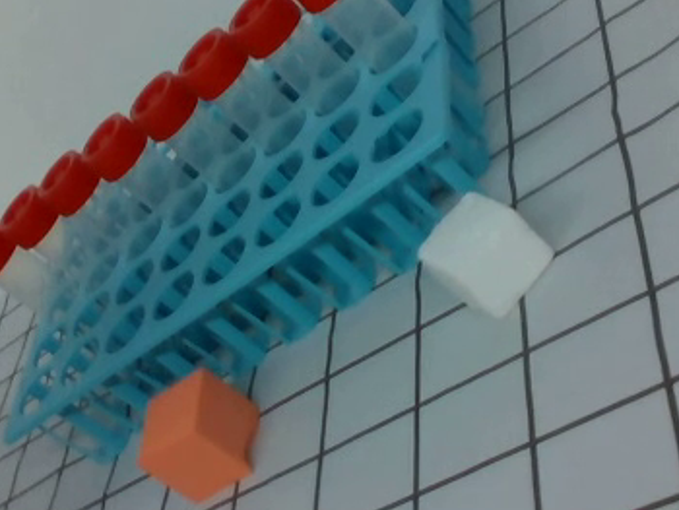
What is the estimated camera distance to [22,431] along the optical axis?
55.5 cm

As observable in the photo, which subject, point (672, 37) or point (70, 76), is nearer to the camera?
point (672, 37)

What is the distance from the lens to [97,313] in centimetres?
56.7

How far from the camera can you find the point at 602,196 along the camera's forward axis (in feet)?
1.434

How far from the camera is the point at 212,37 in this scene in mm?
508

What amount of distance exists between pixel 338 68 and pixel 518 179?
9.6 centimetres

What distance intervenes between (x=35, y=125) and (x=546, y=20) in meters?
0.344

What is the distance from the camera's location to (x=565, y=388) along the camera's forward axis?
391mm

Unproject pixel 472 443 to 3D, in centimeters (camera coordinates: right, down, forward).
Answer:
(4.5, 6.4, 40.4)

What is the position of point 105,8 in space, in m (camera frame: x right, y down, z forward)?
(-0.134, -0.142, 0.670)

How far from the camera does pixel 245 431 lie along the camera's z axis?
0.489 meters

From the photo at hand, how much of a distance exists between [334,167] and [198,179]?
0.092 meters

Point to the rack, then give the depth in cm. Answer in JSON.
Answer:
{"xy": [258, 243], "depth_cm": 49.1}

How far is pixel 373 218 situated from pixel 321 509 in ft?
0.383

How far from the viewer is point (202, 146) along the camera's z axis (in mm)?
535

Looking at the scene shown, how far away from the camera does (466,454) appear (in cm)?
40.3

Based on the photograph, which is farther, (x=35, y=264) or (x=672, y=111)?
(x=35, y=264)
